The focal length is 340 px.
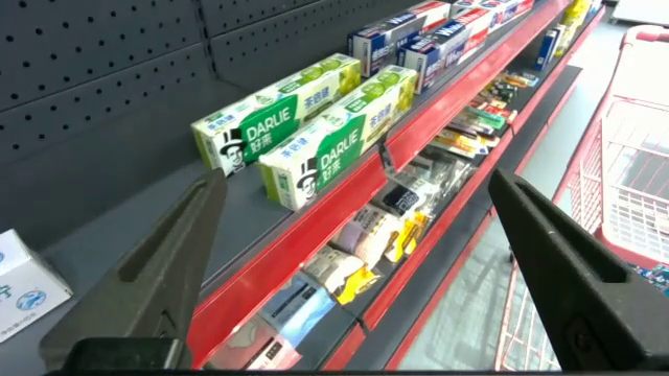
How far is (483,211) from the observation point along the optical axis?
1.339 metres

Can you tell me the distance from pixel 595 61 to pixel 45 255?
316.1cm

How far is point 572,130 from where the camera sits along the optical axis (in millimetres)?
1923

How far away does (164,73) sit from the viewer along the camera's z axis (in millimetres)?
475

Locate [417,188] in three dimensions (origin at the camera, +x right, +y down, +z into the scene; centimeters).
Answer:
(19.0, -1.7, 78.1)

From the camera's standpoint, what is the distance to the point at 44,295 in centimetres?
25.1

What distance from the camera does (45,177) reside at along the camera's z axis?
375 mm

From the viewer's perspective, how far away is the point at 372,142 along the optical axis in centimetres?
37.7

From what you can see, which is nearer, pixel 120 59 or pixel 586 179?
pixel 120 59

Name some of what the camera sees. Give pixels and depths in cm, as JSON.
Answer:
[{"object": "green boxes", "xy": [314, 124], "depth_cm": 31.2}]

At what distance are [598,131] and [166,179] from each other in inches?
34.87

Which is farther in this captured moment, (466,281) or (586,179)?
(466,281)

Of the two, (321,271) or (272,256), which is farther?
(321,271)

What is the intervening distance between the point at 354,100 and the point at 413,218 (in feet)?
1.557

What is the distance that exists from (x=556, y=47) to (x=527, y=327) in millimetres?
1109

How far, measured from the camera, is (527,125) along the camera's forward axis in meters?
1.685

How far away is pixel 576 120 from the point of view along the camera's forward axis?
1979 millimetres

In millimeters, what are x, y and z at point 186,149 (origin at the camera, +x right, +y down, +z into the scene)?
(-171, -54, 400)
